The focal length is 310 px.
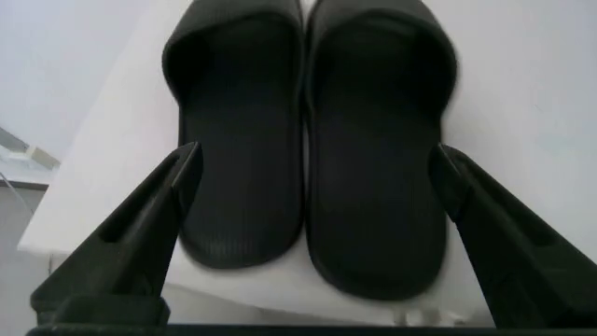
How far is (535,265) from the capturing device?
72 mm

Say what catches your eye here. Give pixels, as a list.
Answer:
- black slippers [242,140]

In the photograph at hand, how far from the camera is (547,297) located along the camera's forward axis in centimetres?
6.8

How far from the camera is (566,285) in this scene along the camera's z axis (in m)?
0.067

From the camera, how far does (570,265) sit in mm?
70

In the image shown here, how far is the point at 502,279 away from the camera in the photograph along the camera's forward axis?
0.271ft

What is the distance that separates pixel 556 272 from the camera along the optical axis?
0.070 metres
